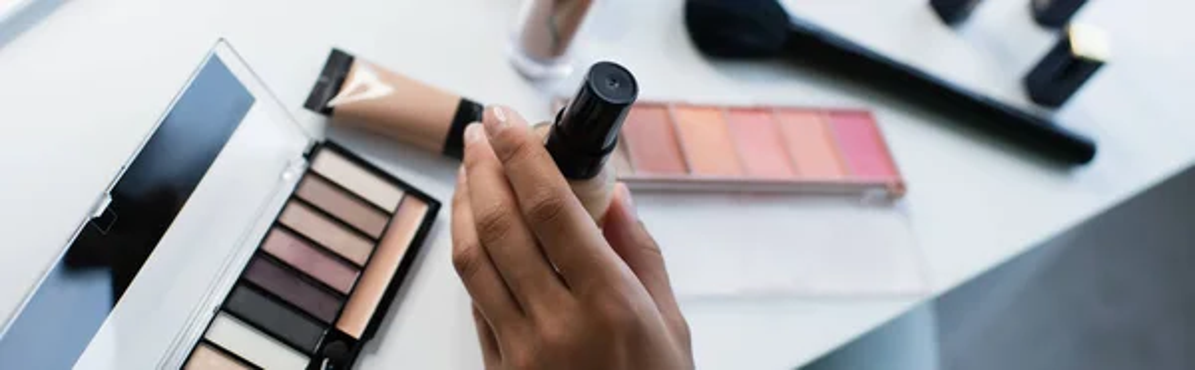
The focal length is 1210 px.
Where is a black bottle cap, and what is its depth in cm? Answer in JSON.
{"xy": [592, 120], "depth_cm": 38.7}
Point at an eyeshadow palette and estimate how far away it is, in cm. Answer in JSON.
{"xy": [755, 150], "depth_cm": 57.5}
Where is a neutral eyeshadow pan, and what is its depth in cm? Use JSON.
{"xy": [383, 267], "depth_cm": 49.3}
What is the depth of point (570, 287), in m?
0.401
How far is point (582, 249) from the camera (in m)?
0.395
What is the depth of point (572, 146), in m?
0.398
